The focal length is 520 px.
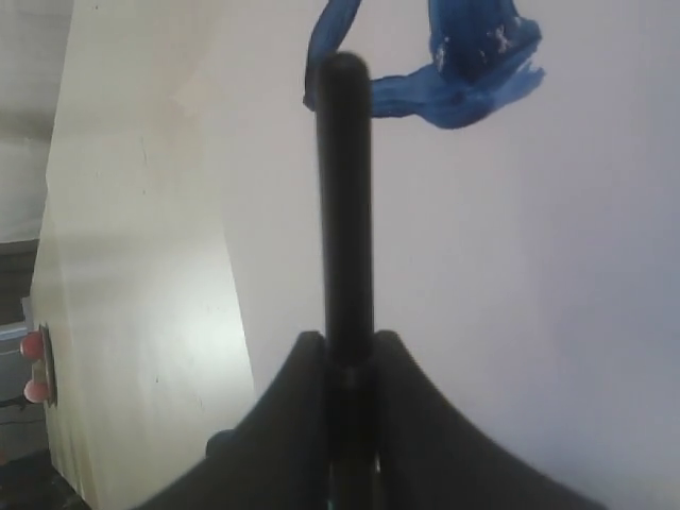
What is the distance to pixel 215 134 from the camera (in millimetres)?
300

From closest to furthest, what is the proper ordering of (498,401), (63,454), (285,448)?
(285,448) → (498,401) → (63,454)

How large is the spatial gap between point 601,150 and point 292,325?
16.4 cm

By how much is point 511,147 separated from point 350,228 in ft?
0.205

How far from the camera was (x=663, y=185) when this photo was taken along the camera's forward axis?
0.104 meters

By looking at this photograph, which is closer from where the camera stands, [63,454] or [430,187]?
[430,187]

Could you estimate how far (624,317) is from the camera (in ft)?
0.369

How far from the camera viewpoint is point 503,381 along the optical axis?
142 millimetres

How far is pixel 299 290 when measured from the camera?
23.4 centimetres

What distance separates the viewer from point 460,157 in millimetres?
146

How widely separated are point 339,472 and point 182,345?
1.080ft

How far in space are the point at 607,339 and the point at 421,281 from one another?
59 mm

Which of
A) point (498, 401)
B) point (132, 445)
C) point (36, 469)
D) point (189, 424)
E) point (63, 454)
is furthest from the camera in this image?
point (36, 469)

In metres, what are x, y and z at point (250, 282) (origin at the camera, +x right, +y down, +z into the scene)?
(-0.047, 0.026, 0.280)

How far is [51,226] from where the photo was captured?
1.165 meters

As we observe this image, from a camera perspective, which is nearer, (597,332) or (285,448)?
(285,448)

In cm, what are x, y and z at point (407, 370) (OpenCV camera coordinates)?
(1.2, 2.5, 9.5)

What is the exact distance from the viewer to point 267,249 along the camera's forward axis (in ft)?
0.847

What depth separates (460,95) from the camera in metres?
0.143

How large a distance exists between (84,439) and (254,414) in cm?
116.6

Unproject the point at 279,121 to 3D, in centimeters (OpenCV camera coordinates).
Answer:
(-2.6, -4.9, 23.2)

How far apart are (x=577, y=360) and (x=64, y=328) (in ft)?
4.107

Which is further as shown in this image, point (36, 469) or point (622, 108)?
point (36, 469)
